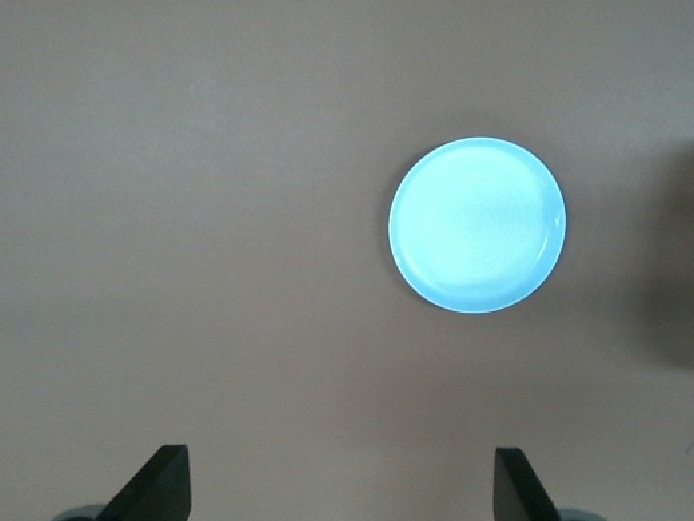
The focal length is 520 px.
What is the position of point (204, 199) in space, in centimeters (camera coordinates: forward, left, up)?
(58.0, 15.5, 6.6)

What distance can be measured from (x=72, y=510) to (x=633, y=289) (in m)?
0.737

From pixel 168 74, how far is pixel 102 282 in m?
0.245

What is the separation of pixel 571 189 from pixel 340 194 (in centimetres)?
24.8

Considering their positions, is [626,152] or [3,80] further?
[3,80]

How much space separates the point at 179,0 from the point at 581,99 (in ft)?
1.397

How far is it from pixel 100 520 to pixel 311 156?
47.7 centimetres

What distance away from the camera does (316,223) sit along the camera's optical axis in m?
0.574

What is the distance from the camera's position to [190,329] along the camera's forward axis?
608mm

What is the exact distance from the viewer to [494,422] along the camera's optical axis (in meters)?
0.596

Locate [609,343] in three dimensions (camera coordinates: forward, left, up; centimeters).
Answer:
(56.8, -29.8, -9.5)

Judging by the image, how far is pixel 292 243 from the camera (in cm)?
58.0

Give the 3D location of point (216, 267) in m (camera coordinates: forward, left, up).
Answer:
(0.592, 0.146, -0.009)

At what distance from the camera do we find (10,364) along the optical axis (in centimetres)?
63.4

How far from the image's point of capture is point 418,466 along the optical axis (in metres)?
0.614

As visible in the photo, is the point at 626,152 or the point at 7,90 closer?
the point at 626,152

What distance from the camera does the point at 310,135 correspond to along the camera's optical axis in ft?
1.831

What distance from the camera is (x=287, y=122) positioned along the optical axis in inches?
21.96

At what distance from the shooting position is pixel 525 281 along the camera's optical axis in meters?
0.554

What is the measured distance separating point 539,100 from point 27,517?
2.625 feet
